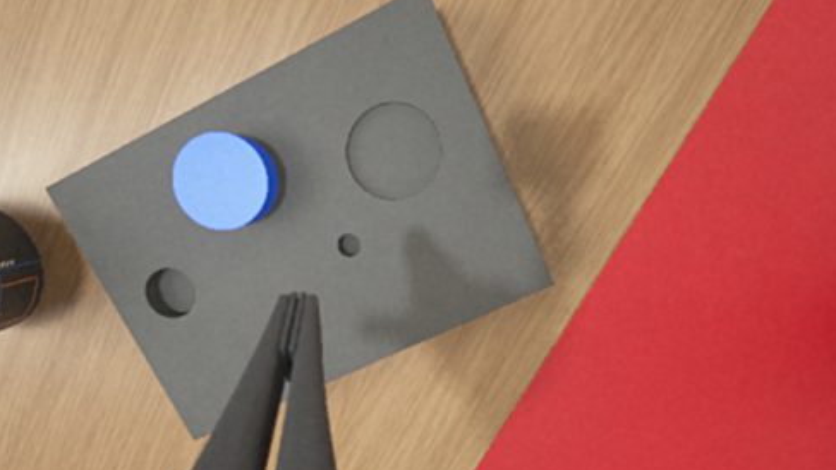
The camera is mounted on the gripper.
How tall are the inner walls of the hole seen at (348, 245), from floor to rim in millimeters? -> 7 mm.
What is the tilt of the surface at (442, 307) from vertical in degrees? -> 90 degrees.
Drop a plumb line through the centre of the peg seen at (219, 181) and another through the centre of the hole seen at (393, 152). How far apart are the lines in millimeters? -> 75 mm.
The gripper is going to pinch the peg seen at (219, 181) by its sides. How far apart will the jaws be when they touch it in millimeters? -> 41 mm.
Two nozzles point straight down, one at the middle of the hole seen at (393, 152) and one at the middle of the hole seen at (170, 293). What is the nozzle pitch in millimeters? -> 128 mm.
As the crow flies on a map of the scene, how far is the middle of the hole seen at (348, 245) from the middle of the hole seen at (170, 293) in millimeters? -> 92 mm.
